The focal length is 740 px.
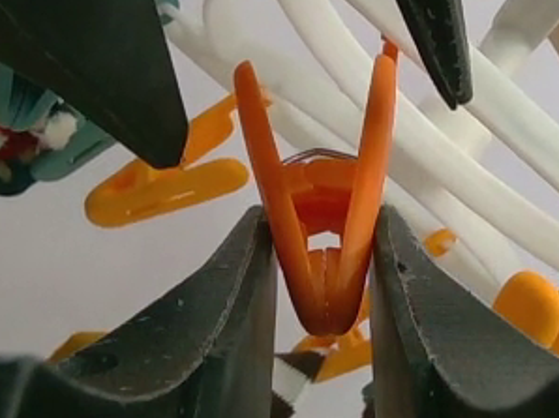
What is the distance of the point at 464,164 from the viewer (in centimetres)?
17.8

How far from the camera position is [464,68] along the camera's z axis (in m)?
0.122

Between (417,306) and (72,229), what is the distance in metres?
0.465

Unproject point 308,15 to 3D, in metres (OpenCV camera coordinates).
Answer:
(0.007, -0.047, 0.174)

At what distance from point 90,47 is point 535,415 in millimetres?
117

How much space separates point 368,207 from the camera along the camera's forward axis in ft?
0.426

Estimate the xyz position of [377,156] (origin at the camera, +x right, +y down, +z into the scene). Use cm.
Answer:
(1.9, -1.0, 13.7)

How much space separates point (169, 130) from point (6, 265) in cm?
41.4

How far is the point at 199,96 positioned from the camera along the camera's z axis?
1.457 ft

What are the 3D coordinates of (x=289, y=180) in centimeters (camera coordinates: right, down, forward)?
(0.2, -0.6, 13.9)

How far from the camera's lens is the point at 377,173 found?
135mm

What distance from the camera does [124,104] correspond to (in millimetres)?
141

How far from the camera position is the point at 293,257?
118 millimetres

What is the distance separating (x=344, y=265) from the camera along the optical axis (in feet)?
0.379

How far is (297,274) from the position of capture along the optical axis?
0.107 m
